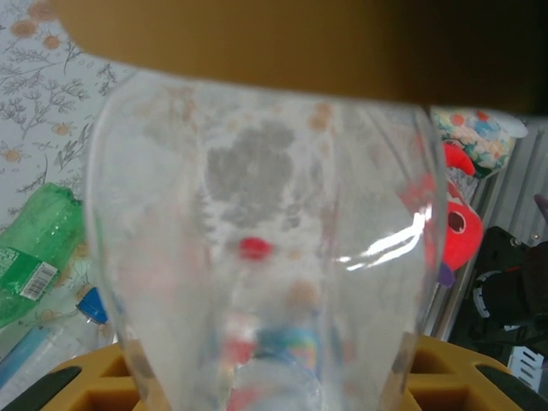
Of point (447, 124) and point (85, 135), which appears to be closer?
point (85, 135)

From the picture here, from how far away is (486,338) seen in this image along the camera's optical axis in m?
0.397

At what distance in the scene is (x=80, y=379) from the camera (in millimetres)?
60

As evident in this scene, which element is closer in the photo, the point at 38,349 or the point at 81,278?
the point at 38,349

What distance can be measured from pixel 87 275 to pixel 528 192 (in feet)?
1.991

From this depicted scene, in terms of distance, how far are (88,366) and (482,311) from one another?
1.502 feet

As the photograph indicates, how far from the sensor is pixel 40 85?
40.9 centimetres

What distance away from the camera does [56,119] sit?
39.7 centimetres

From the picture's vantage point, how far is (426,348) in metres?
0.070

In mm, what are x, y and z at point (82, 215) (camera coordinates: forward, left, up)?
(325, 182, -9)

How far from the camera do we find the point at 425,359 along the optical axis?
7.0 centimetres

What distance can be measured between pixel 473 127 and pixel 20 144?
565 millimetres

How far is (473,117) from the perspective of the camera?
457 millimetres

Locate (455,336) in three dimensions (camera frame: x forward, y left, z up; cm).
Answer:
(39.5, -21.9, -15.4)

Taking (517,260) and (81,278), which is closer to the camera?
(81,278)

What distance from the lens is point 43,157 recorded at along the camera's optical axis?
0.379 meters

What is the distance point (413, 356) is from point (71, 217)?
328mm
